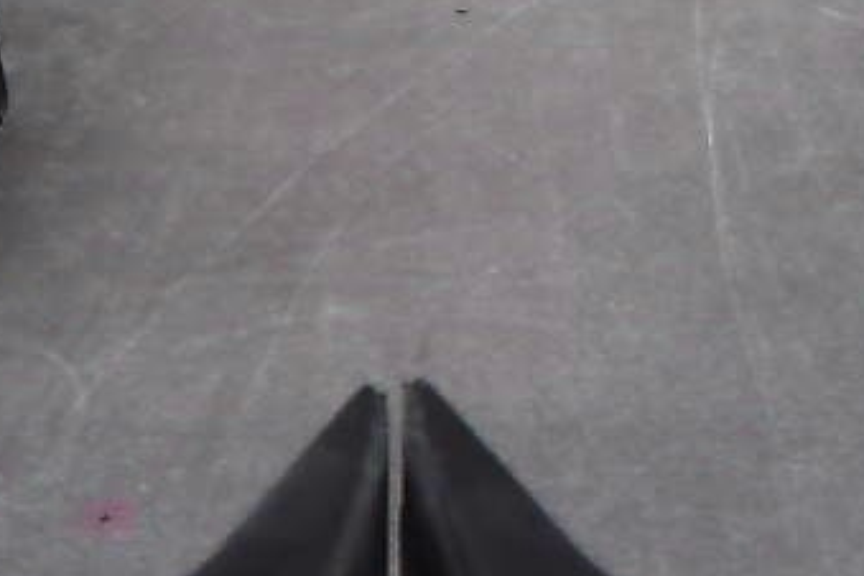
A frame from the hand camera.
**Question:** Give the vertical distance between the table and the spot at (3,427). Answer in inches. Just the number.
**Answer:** 0.0

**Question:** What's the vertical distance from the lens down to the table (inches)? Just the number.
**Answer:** 8.2

